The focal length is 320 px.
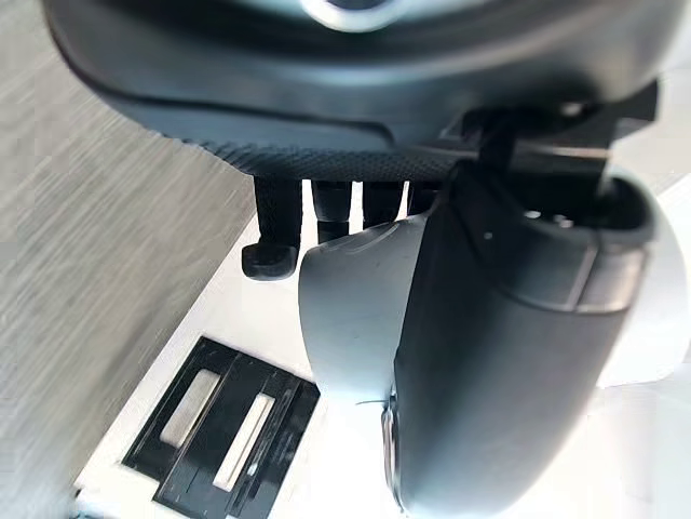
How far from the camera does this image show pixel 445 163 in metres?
0.068

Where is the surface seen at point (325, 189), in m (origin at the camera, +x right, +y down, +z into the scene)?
(-0.014, -0.037, 0.137)

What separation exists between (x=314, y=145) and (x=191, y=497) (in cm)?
132.6

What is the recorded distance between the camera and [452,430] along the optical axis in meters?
0.058

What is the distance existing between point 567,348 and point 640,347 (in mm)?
68

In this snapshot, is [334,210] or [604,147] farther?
[334,210]

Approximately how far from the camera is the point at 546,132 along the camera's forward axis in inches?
1.76

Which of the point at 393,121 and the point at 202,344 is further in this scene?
the point at 202,344

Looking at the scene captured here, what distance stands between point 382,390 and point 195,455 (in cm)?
124.6

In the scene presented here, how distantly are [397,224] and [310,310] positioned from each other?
1.63 inches

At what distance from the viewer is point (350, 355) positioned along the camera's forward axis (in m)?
0.105

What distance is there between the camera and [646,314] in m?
0.089

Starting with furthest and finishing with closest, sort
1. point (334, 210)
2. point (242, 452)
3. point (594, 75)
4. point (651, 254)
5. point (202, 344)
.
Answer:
point (202, 344), point (242, 452), point (334, 210), point (651, 254), point (594, 75)

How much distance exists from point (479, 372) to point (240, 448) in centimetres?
128.7

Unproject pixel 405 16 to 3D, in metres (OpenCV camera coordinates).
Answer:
(0.005, -0.031, 0.039)

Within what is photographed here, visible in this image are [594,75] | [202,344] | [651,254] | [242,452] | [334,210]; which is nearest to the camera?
[594,75]

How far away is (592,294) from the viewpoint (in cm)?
4.2

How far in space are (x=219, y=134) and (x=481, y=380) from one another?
0.059m

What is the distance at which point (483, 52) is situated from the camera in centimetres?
3.9

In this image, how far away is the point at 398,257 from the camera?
10.1cm

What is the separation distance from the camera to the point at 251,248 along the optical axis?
0.409 ft

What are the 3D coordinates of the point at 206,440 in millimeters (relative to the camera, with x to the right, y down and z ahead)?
(-518, 554, 1100)
